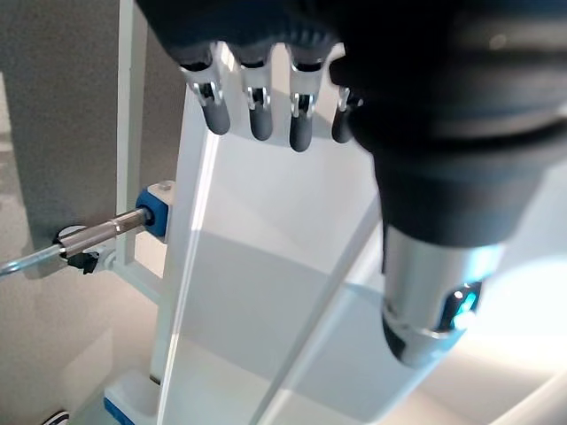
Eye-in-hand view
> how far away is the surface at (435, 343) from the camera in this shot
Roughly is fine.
7 centimetres
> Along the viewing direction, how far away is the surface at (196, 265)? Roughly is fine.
22 centimetres
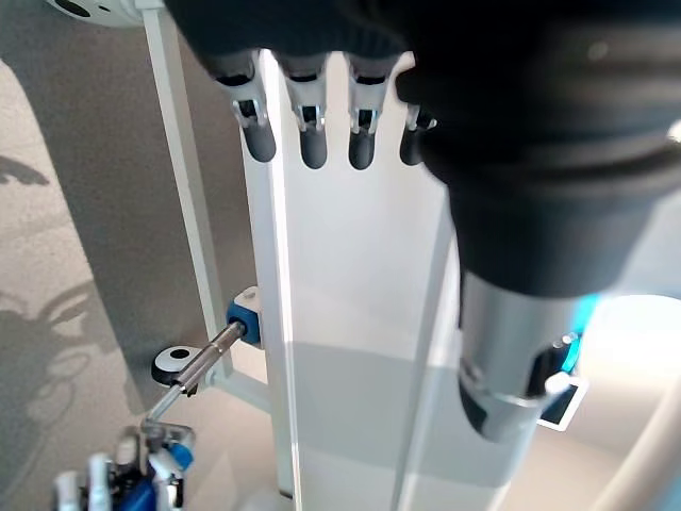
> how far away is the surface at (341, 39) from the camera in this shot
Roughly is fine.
7 centimetres
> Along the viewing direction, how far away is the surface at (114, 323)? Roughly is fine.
61 centimetres
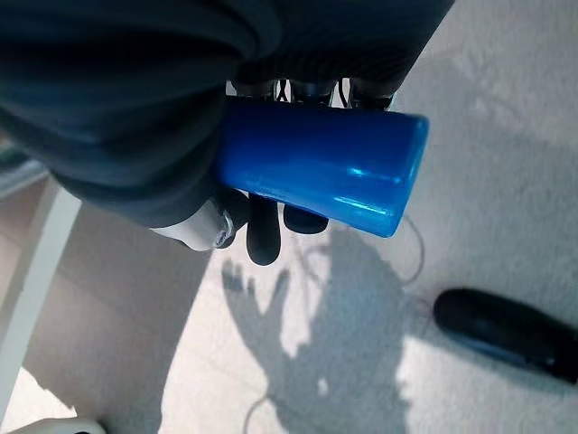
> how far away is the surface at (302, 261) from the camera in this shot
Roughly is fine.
40 centimetres
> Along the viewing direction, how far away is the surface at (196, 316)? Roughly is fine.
43 centimetres
